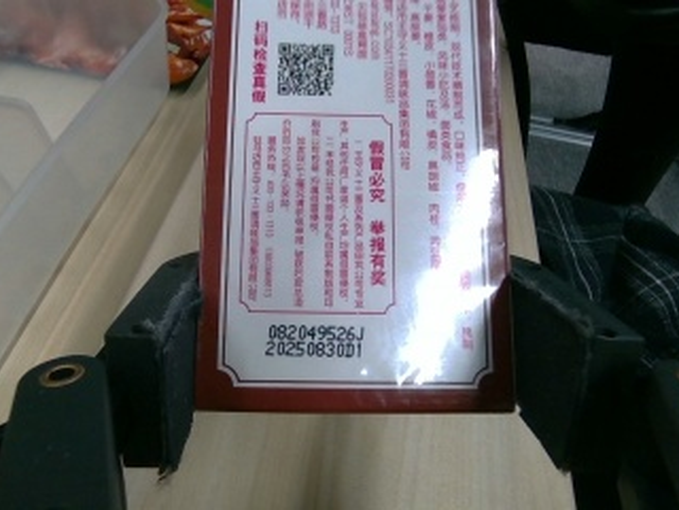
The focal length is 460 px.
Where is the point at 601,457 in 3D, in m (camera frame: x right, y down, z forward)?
(0.038, 0.029, 0.069)

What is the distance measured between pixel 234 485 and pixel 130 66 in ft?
0.561

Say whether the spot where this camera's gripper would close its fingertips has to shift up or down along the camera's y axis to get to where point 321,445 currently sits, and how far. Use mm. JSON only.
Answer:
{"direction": "down", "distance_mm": 58}

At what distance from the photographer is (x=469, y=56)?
86 millimetres

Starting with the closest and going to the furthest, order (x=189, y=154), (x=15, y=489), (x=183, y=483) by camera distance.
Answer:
(x=15, y=489), (x=183, y=483), (x=189, y=154)

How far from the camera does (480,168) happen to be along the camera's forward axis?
8.3 cm

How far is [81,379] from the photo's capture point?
0.059 m

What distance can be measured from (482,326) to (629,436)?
24 mm

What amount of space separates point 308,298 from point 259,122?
0.107ft

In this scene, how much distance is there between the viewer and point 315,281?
7.7cm

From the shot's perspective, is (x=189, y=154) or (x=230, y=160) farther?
(x=189, y=154)

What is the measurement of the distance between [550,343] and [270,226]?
0.048 meters

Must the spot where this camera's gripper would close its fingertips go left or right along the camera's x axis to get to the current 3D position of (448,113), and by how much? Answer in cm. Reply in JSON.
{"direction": "right", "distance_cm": 1.8}

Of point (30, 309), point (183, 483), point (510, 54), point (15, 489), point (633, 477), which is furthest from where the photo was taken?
point (510, 54)

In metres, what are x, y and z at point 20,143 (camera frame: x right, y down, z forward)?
(-0.115, -0.040, 0.158)

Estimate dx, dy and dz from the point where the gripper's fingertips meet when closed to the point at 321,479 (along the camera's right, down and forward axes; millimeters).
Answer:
(-8, 67, 39)

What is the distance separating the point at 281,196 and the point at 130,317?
31 mm

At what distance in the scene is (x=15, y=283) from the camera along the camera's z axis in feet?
0.488

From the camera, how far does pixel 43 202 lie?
5.98 inches

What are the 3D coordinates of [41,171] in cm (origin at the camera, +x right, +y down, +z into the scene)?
(-9.9, -2.8, 14.6)

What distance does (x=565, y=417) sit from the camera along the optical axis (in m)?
0.069

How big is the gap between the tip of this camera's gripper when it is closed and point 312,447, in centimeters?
7.4

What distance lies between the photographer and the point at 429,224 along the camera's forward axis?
80 millimetres

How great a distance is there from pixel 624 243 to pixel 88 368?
303mm

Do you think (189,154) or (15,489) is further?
(189,154)

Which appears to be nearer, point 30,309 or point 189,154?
point 30,309

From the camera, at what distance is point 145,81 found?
21.4cm
